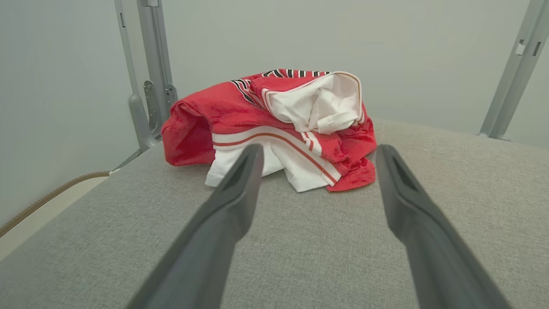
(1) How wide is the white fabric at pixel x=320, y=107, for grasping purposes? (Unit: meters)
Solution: About 0.054 meters.
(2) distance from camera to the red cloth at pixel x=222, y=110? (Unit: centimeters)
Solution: About 27.9 centimeters.
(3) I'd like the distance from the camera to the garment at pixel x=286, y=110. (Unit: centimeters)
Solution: About 26.7 centimeters.
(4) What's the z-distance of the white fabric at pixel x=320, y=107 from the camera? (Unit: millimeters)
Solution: About 296 millimeters.
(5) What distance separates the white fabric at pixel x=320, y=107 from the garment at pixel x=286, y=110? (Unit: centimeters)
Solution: About 4.4 centimeters.
